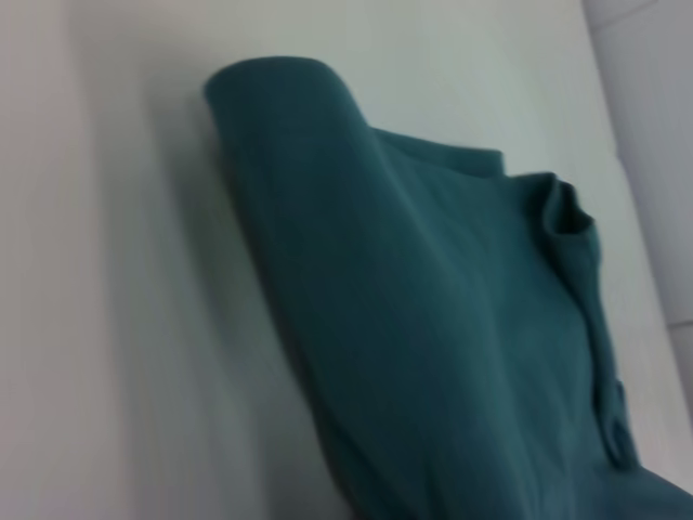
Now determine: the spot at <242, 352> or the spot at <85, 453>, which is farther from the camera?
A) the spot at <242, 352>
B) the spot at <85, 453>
A
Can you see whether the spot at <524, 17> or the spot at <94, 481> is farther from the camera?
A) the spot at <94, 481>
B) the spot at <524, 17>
B
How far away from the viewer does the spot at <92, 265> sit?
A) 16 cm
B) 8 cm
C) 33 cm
A
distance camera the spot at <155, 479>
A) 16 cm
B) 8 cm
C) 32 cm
A
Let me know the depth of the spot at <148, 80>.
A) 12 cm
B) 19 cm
B
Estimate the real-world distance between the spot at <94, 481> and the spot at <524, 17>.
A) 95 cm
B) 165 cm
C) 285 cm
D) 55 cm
D
